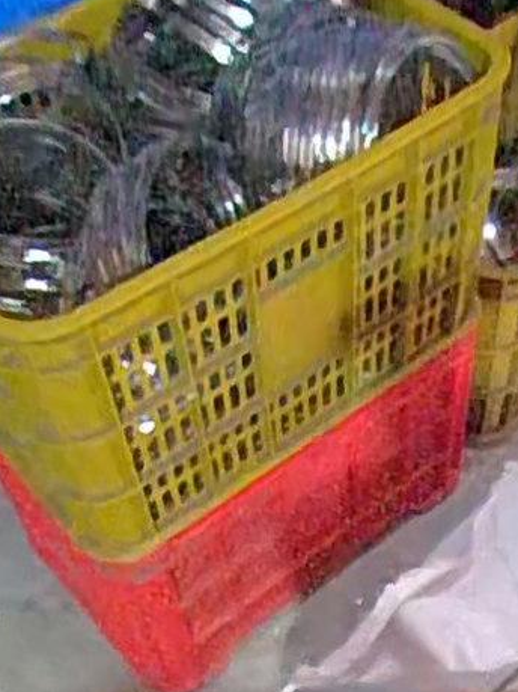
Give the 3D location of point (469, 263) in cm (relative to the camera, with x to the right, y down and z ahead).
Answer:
(22.1, -8.5, 106.0)

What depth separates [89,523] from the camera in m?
0.91

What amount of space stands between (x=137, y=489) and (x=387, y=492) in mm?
443

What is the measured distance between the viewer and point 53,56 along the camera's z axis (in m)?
0.93

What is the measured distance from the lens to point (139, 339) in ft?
2.68

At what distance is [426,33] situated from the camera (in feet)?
2.92

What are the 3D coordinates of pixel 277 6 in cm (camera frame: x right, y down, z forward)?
(1.9, -29.5, 93.4)

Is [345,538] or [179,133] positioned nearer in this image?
[179,133]

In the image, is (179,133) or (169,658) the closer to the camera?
(179,133)

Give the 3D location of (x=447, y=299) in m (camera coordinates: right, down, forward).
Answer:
(0.201, -0.048, 1.069)

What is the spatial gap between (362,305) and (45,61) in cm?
35.3

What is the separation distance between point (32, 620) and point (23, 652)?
0.153 feet

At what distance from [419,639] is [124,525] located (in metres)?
0.33

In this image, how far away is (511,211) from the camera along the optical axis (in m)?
1.44

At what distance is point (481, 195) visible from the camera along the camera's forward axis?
0.97m

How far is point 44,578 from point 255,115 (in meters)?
0.72

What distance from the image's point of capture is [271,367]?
94.1 cm

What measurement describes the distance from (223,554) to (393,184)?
524mm

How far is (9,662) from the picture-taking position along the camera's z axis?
1.26 m

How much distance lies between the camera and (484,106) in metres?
0.86
